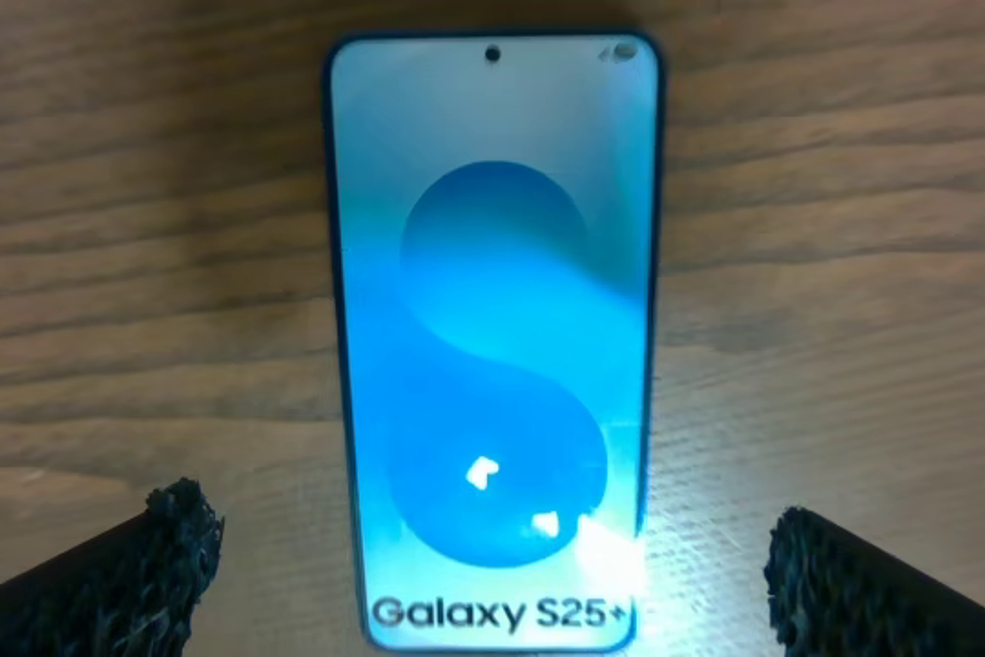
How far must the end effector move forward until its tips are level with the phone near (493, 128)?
roughly 2.7 inches
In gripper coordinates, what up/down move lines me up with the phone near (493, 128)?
up by 2.1 inches
